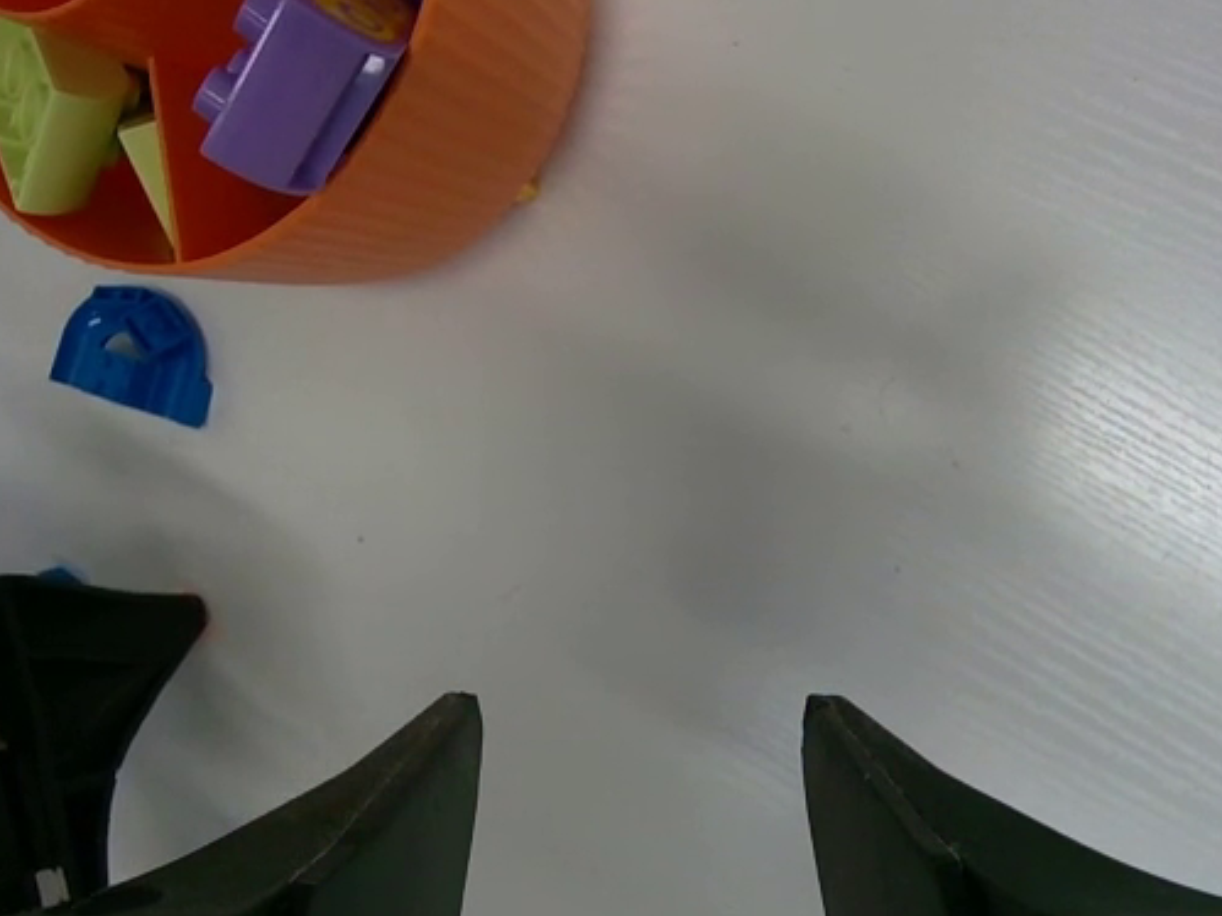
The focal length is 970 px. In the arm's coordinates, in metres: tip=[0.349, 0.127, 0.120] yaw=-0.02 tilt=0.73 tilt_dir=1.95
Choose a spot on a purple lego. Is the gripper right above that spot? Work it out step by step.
Purple lego: pixel (287, 104)
Going straight down, the gripper lands at: (796, 563)
Gap right in the picture ≈ -0.069 m
Gap up in the picture ≈ 0.098 m
Picture right, in the arm's axes = (cos(yaw), sin(yaw)) = (cos(-0.02), sin(-0.02)) = (1.000, -0.020)
Picture up, in the arm's axes = (-sin(yaw), cos(yaw)) = (0.020, 1.000)
Move = gap right × picture right + gap up × picture up = -0.069 × (1.000, -0.020) + 0.098 × (0.020, 1.000) = (-0.067, 0.099) m
Target = tip + move = (0.349, 0.127) + (-0.067, 0.099) = (0.282, 0.226) m
Length of the move = √((-0.067)² + 0.099²) = 0.120 m
Lined up (within 0.02 m)? 0.120 ≥ 0.02, so no
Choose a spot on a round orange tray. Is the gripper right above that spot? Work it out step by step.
Round orange tray: pixel (473, 111)
Going straight down, the gripper lands at: (796, 563)
Gap right in the picture ≈ -0.060 m
Gap up in the picture ≈ 0.108 m
Picture right, in the arm's axes = (cos(yaw), sin(yaw)) = (cos(-0.02), sin(-0.02)) = (1.000, -0.020)
Picture up, in the arm's axes = (-sin(yaw), cos(yaw)) = (0.020, 1.000)
Move = gap right × picture right + gap up × picture up = -0.060 × (1.000, -0.020) + 0.108 × (0.020, 1.000) = (-0.058, 0.109) m
Target = tip + move = (0.349, 0.127) + (-0.058, 0.109) = (0.291, 0.236) m
Length of the move = √((-0.058)² + 0.109²) = 0.123 m
Lined up (within 0.02 m)? 0.123 ≥ 0.02, so no
